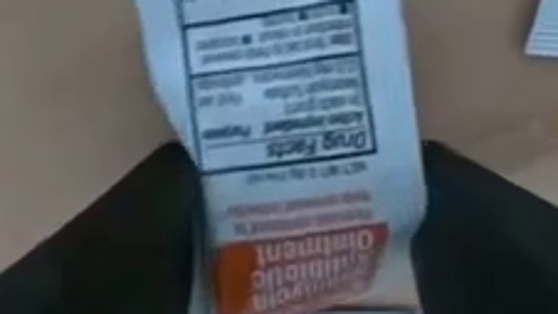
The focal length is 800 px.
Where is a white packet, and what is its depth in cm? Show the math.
Position in the image: (272, 97)
Edge pixels: (172, 129), (411, 86)
Apparent span = sqrt((411 - 172)^2 + (129 - 86)^2) = 243 px
Real span ≈ 2.9 cm
Depth = focal length * real span / apparent span = 800 * 2.9 / 243 = 9.5 cm
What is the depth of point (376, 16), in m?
0.094
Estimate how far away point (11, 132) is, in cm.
10.4
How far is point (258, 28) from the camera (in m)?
0.094
